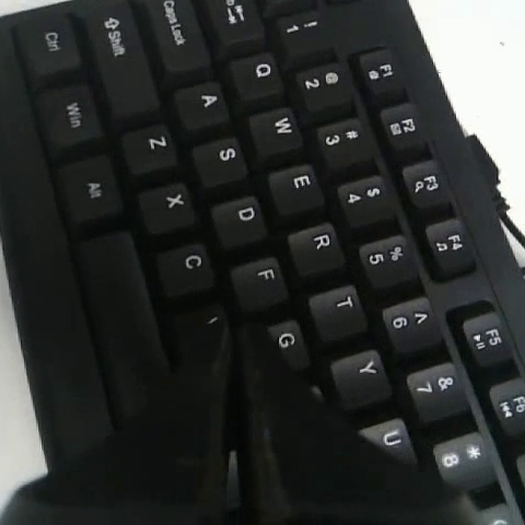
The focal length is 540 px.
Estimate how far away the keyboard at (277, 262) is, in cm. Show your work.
Physical size: about 14.9 cm
Opposite edges: (7, 262), (514, 262)
Apparent size = 514 - 7 = 507 px
Depth = focal length * physical size / apparent size = 540 * 14.9 / 507 = 15.9 cm
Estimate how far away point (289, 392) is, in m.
0.085
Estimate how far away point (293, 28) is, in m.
0.170
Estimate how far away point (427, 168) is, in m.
0.162
